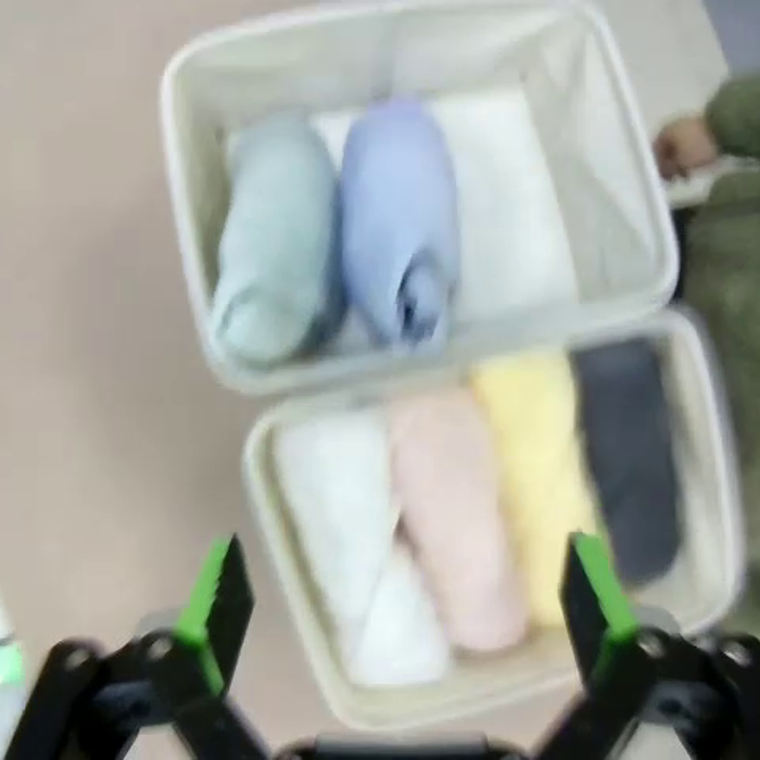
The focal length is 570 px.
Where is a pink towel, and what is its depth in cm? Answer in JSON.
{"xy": [440, 436], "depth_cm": 36.3}
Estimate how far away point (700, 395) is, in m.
0.324
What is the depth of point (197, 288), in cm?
29.5
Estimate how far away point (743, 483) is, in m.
0.380
